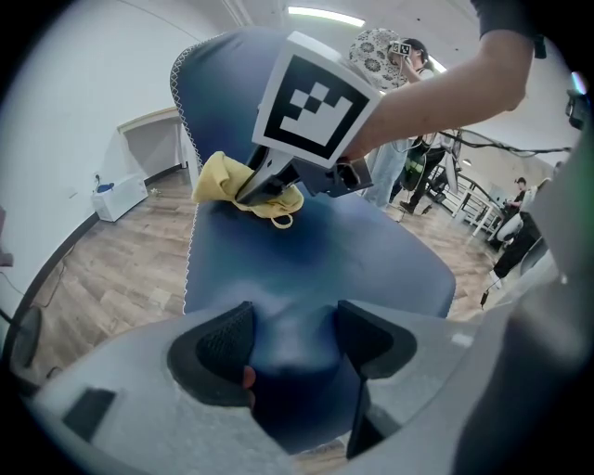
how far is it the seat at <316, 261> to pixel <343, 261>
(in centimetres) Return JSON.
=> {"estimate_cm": 3.2}
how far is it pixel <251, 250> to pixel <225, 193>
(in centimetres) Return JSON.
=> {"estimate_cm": 9.1}
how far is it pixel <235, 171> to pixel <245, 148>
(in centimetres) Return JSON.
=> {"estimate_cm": 13.3}
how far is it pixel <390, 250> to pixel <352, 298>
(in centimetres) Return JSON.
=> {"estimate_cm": 7.3}
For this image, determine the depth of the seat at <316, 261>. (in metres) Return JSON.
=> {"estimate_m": 0.152}
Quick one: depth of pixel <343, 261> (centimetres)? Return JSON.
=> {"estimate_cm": 13.1}
